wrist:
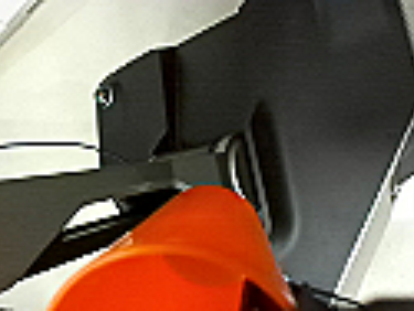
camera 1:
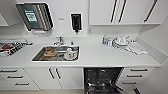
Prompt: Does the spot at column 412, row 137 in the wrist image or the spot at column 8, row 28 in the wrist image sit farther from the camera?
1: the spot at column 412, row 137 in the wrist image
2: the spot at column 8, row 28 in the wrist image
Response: 2

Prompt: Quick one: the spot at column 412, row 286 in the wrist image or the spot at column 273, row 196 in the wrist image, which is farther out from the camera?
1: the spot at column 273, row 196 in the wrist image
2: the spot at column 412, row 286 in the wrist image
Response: 2

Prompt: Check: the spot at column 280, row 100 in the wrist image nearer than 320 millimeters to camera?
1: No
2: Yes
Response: 1

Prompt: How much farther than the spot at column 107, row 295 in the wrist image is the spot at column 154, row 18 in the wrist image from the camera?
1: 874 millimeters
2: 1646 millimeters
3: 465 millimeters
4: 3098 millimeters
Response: 1

